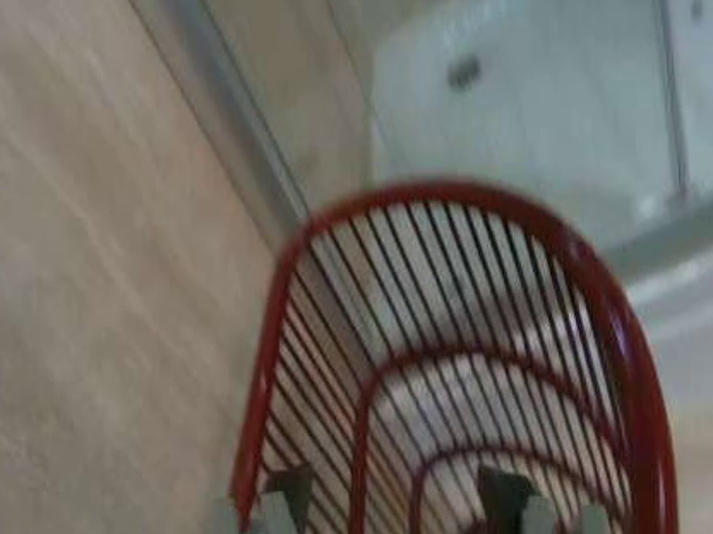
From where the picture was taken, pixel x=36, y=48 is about 34.4 centimetres away.
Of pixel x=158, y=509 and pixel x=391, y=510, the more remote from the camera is pixel x=391, y=510.
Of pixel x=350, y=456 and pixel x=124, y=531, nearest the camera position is pixel x=124, y=531.
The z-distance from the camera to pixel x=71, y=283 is 32.1 centimetres.
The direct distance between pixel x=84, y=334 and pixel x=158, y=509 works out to 9.0 centimetres.
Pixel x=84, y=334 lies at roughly 32.0 centimetres from the camera.
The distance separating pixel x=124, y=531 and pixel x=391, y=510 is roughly 30.2 centimetres.
